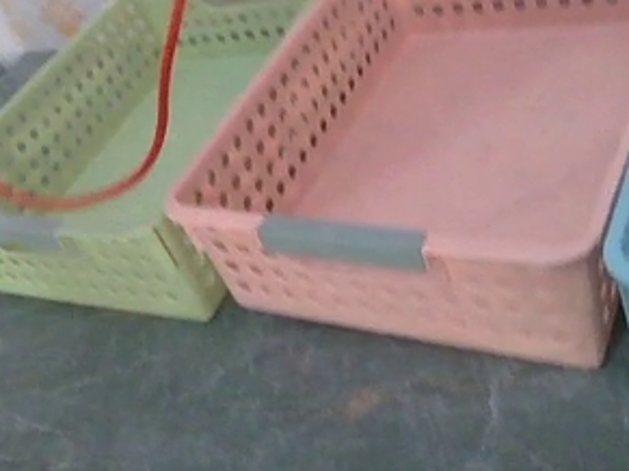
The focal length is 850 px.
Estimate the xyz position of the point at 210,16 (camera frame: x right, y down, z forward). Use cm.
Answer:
(-8.5, -18.0, 67.3)

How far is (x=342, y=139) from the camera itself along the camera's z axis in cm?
55.0

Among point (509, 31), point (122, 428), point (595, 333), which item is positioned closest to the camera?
point (595, 333)

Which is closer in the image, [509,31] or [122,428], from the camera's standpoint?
[122,428]

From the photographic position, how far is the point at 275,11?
643 mm

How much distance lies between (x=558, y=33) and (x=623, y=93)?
8.5 cm

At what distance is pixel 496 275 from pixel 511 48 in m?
0.26

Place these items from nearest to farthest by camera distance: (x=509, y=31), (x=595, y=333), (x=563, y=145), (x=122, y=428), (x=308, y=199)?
(x=595, y=333)
(x=122, y=428)
(x=563, y=145)
(x=308, y=199)
(x=509, y=31)

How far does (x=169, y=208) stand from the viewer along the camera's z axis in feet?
1.36

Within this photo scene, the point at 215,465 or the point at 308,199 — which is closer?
the point at 215,465

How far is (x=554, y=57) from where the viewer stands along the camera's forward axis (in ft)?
1.77

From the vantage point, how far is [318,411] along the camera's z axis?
40.9 centimetres

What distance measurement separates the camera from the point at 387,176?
1.669 feet

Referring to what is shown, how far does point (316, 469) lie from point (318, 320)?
0.269ft

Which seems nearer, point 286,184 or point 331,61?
point 286,184

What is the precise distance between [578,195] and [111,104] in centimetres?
37.7

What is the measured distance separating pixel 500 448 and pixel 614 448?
0.04 meters

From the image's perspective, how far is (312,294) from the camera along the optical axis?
42.5 centimetres

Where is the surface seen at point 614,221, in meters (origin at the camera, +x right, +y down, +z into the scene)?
(0.108, -0.006, 0.315)

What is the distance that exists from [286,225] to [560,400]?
0.14 m

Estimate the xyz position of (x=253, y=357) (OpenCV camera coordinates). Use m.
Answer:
(-0.032, 0.062, 0.446)

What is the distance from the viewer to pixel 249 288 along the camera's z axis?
1.467ft

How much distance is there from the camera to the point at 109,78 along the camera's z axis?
2.157ft
